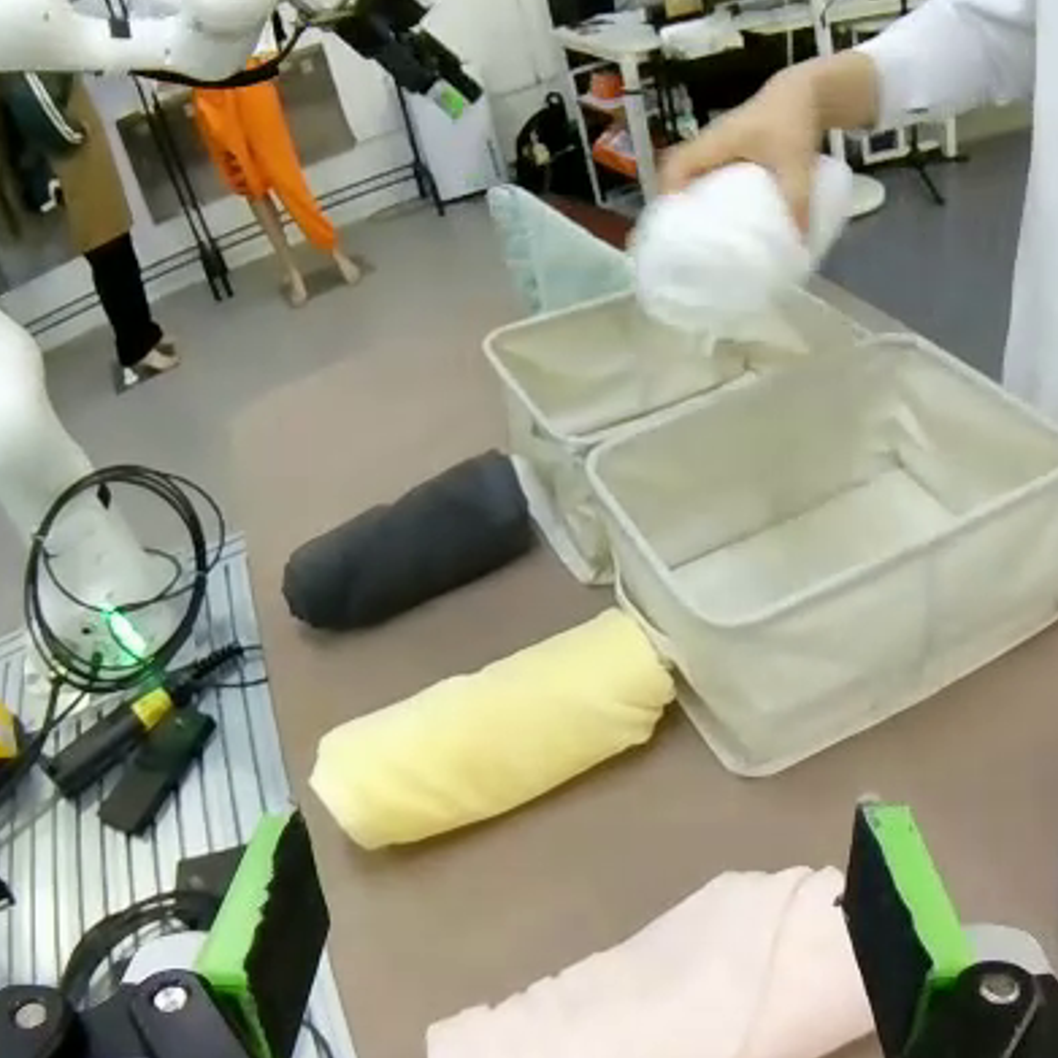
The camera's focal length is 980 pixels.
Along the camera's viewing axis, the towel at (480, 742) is 59 centimetres out.
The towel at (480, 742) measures 9 centimetres across.
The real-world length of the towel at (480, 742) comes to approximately 23 centimetres.
